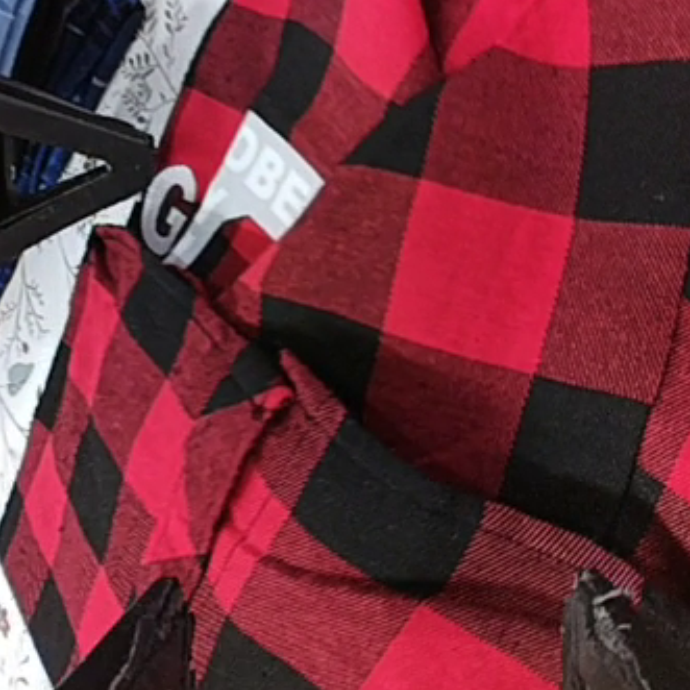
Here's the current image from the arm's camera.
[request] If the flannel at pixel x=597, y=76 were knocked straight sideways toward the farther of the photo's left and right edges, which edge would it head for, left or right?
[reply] left
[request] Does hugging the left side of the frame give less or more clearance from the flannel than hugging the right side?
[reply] more
